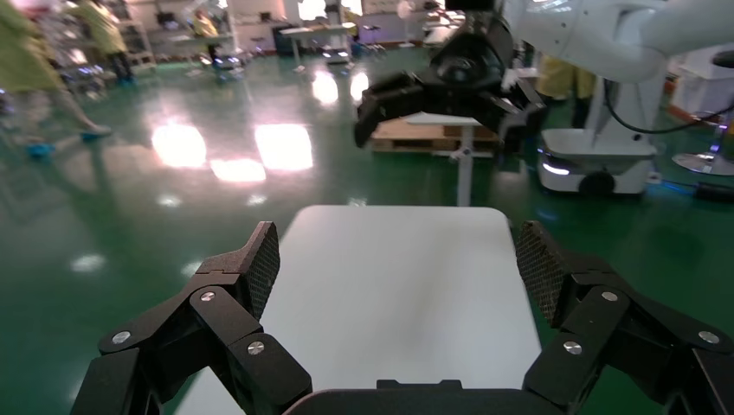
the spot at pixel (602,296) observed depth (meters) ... 0.102
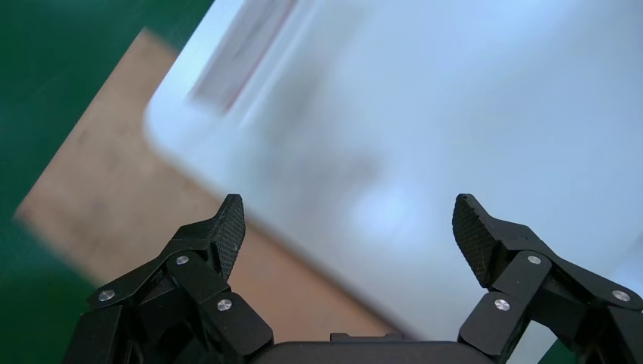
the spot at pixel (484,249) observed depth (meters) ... 0.127
